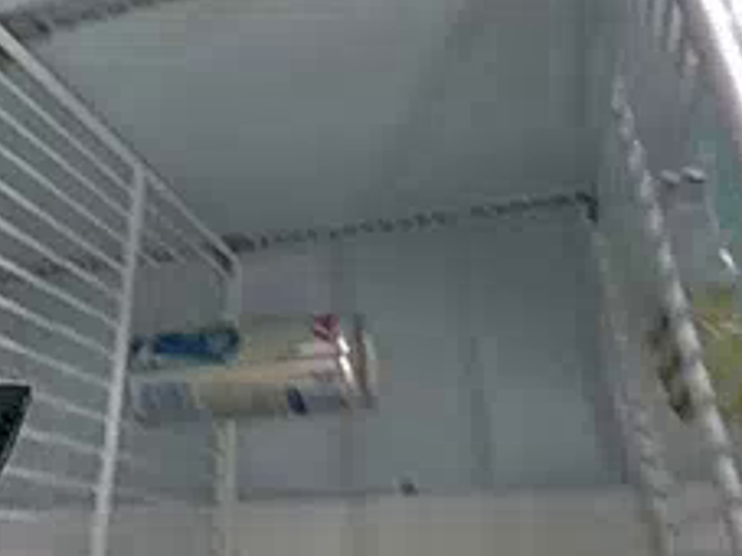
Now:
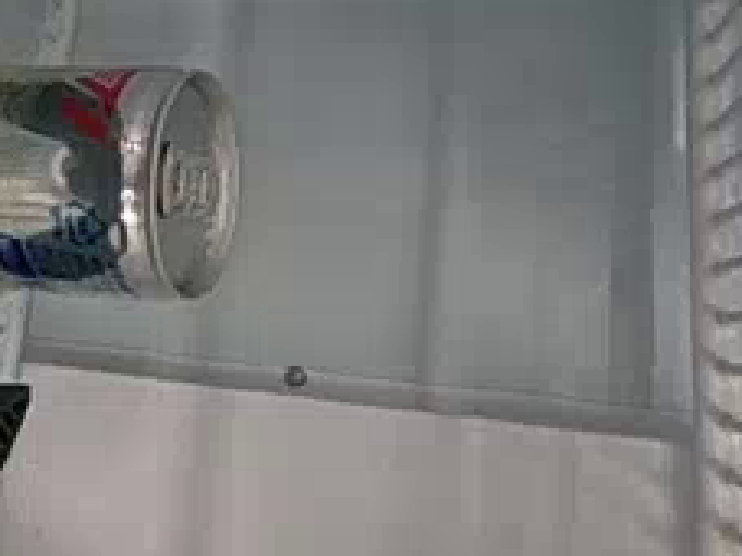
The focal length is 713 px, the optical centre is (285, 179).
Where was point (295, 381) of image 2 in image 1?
[408, 490]
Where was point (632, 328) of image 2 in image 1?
[606, 426]
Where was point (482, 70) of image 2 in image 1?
[488, 285]
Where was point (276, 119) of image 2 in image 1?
[372, 330]
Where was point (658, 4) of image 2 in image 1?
[579, 236]
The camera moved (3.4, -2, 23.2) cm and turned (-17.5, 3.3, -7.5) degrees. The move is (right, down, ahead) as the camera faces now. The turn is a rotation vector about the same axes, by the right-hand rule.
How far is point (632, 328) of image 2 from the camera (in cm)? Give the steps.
Same point in image 1: (606, 426)
Lens distortion: small
With the camera's turn undone = (606, 426) rotated by (17.5, -3.3, 7.5) degrees = (522, 230)
Shift in x = 522 − 632 = -110 px
Pixels from centre = 522 − 285 = 237 px
Depth = (focal length × move right − pixels from centre × move ahead) ÷ shift = (713 × 3.4 − 237 × 23.2) ÷ (-110) = (2424.2 − 5498.4) ÷ (-110) = -3074.2 ÷ (-110) = 27.9 cm
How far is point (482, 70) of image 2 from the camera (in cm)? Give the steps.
Same point in image 1: (488, 285)
Lens distortion: small
With the camera's turn undone = (488, 285) rotated by (17.5, -3.3, 7.5) degrees = (442, 89)
Shift in x = 442 − 482 = -40 px
Pixels from centre = 442 − 285 = 157 px
Depth = (focal length × move right − pixels from centre × move ahead) ÷ shift = (713 × 3.4 − 157 × 23.2) ÷ (-40) = (2424.2 − 3642.4) ÷ (-40) = -1218.2 ÷ (-40) = 30.5 cm
